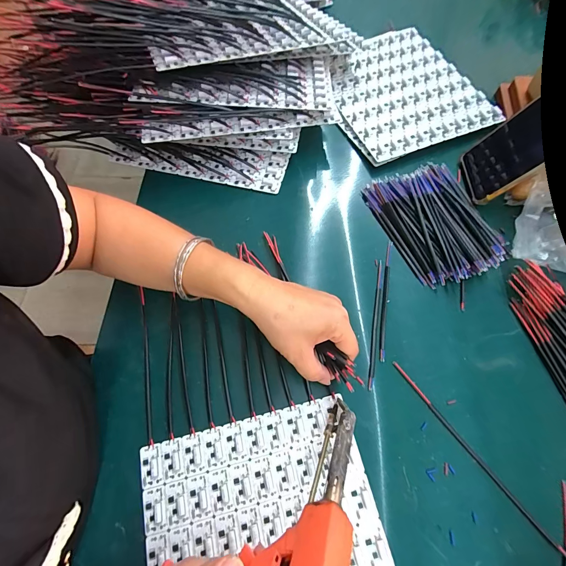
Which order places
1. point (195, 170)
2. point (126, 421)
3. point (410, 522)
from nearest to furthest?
point (410, 522), point (126, 421), point (195, 170)

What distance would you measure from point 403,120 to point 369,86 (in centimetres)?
8.3

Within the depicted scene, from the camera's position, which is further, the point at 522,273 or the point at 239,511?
the point at 522,273

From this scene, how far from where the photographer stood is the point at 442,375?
319 millimetres

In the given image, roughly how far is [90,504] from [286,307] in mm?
247

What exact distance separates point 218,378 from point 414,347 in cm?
20.7

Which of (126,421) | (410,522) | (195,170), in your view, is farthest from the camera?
(195,170)

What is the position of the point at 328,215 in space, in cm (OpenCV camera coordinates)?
(5.7, -8.3, 39.1)

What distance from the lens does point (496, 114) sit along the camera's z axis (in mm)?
425

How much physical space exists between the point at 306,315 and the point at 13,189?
0.714ft

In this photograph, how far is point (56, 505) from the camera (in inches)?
7.08

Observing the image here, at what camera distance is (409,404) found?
309 mm

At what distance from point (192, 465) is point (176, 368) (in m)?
0.093

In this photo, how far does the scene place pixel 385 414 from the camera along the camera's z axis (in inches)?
11.95

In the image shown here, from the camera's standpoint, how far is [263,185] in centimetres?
41.2

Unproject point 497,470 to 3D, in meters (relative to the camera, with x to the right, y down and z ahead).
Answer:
(0.191, 0.167, 0.281)

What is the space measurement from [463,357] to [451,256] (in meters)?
0.109

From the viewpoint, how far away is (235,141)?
16.06 inches

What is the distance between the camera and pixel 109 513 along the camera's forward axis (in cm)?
27.8

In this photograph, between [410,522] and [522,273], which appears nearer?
[410,522]

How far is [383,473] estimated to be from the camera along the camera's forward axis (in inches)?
11.22

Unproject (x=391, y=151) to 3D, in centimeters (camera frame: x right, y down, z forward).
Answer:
(14.1, -17.1, 41.0)

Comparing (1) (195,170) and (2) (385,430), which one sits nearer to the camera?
(2) (385,430)
